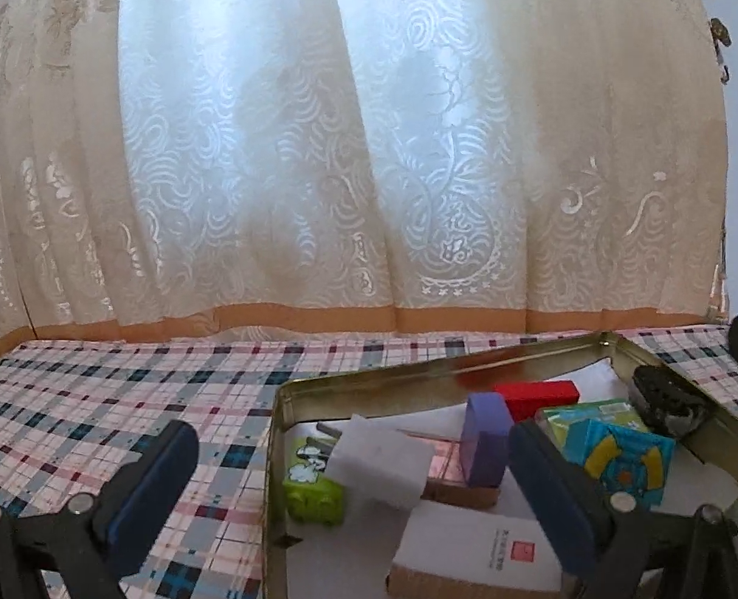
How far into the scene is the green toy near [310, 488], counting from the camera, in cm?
16.5 cm from the camera.
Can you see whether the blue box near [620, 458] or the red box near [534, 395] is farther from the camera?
The red box is deeper.
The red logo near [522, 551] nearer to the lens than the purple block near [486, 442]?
yes
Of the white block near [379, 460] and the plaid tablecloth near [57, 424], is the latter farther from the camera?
yes
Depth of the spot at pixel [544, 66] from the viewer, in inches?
Roughly 11.5 in from the viewpoint.
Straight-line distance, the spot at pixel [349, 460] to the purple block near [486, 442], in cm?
6.8 cm or so.
